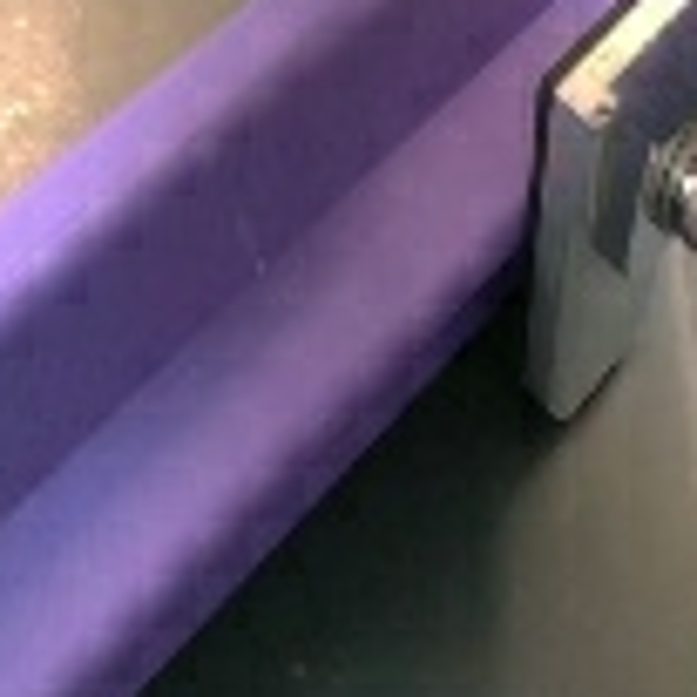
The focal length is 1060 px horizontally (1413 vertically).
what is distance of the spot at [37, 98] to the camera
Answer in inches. 6.7 in
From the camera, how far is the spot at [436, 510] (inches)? 5.3 in
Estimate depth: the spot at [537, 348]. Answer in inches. 5.5 in
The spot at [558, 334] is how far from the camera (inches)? 5.6 in
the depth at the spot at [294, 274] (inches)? 5.5 in
